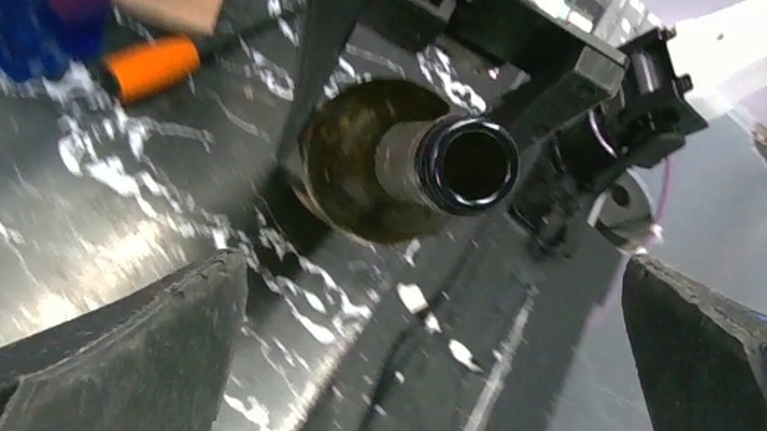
How far off is the wine bottle seen at 408,165 from the hand's fingertips?
43 millimeters.
